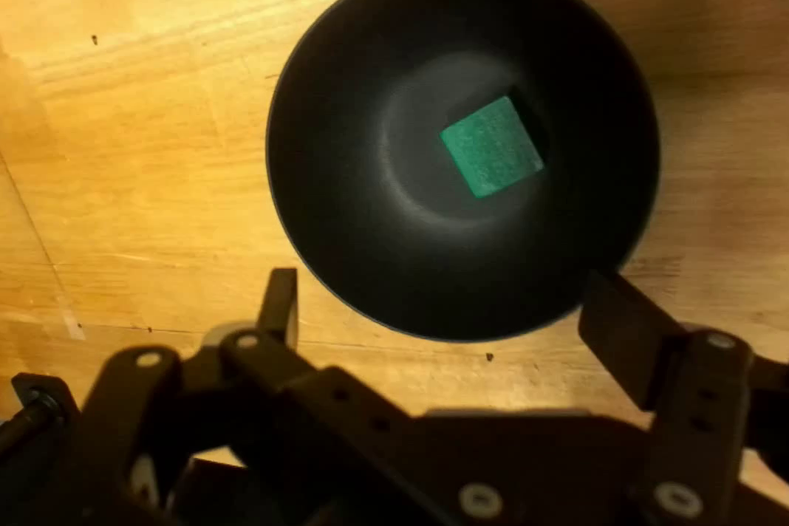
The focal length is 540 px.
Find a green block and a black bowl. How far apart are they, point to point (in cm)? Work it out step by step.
Green block: at (493, 148), depth ~ 28.1 cm
Black bowl: at (439, 286), depth ~ 29.5 cm
Gap in the image plane ~ 7.7 cm
Depth gap = 29.5 - 28.1 = 1.4 cm
Distance = sqrt(gap in the image plane**2 + depth gap**2) = sqrt(7.7**2 + 1.4**2) = 7.8 cm
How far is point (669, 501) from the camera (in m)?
0.069
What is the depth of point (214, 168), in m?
0.382
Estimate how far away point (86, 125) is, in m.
0.413
